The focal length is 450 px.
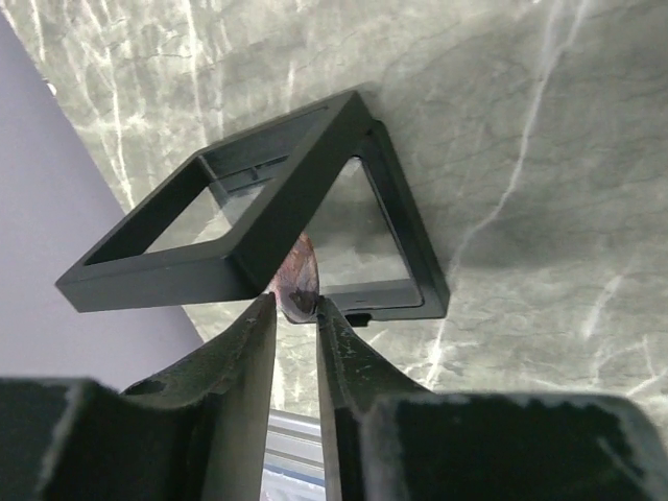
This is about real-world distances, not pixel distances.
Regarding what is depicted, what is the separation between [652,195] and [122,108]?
0.578ft

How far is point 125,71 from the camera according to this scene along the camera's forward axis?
16.0cm

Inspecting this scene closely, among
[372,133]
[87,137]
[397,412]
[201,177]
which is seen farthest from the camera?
[87,137]

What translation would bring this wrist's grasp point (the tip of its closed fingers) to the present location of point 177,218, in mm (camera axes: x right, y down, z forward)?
(-40, -29, 2)

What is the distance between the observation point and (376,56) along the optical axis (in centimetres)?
12.2

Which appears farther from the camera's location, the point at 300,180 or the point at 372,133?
the point at 372,133

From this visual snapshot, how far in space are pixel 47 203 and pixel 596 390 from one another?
0.775 feet

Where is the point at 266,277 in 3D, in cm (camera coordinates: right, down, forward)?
(-1.2, 0.5, 8.2)

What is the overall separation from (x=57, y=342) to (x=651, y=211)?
0.23 metres

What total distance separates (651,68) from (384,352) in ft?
0.44

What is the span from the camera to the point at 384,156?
130 millimetres

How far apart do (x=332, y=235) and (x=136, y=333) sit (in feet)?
0.47

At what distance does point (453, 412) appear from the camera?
33 millimetres

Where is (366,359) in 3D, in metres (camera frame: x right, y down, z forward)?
(0.007, 0.022, 0.091)

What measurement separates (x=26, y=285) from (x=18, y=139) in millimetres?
64

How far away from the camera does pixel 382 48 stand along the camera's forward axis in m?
0.12

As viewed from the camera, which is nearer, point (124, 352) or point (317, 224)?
point (317, 224)

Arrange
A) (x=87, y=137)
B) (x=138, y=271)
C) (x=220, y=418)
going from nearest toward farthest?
1. (x=220, y=418)
2. (x=138, y=271)
3. (x=87, y=137)

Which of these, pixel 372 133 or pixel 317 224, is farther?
pixel 317 224

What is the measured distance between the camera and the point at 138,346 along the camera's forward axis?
24.0cm

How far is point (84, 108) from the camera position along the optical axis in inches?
7.10

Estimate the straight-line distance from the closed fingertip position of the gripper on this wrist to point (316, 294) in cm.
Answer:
1.8

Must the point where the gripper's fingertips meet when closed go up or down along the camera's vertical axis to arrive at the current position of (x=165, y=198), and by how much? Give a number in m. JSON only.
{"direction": "up", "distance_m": 0.035}

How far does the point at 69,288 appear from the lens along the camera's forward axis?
0.11 m

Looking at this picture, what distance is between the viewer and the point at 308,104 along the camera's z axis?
0.14m

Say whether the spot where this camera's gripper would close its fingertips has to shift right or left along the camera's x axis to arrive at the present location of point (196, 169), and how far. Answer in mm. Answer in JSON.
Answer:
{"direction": "left", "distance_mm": 34}

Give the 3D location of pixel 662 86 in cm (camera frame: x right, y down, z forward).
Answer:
(7.2, -3.6, 10.1)
